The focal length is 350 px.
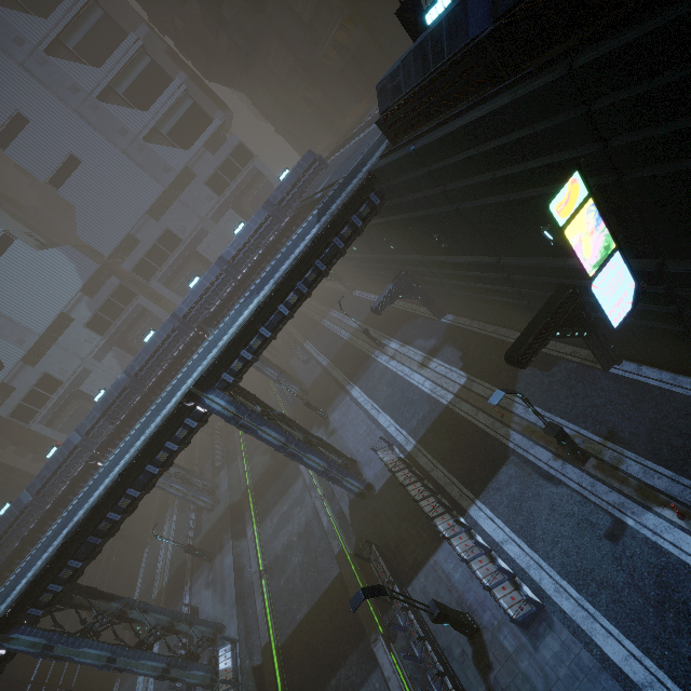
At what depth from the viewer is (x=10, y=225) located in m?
45.2

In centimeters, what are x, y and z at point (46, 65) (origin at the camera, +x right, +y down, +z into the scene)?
(-3443, -3231, 3984)

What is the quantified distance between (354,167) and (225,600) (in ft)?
95.5

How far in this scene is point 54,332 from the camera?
48812mm

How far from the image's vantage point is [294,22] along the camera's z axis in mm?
33656

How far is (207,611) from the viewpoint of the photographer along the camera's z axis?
973 inches

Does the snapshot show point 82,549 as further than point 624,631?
Yes

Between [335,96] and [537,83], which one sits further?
[335,96]

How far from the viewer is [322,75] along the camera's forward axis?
37562 mm

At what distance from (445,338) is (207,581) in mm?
26109

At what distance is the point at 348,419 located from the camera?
2656 cm

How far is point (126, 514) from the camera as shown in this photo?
52.1 ft

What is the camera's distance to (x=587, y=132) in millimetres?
7750

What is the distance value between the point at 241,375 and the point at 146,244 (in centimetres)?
4151

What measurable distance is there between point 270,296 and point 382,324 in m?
17.6

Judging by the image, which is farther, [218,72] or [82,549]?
[218,72]

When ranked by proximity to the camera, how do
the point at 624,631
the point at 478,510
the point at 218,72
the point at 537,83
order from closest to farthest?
the point at 537,83 → the point at 624,631 → the point at 478,510 → the point at 218,72

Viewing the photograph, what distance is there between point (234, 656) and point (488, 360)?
22650 millimetres

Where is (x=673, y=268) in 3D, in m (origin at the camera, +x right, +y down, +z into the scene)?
(8.79, -2.07, 9.27)

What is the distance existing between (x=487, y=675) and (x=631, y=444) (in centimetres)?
946

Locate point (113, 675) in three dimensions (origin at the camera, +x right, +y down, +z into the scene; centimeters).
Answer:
(-1900, 2706, 2834)

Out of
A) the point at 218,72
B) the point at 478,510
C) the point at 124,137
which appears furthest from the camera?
the point at 218,72

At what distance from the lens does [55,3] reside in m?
39.3
